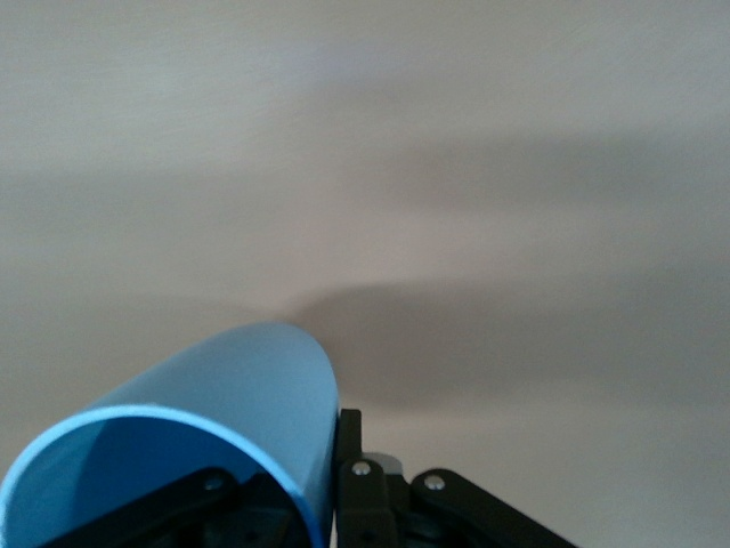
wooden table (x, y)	Wooden table not found
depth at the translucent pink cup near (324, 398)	No translucent pink cup in this image
lens-to-spot at (129, 283) distance	221mm
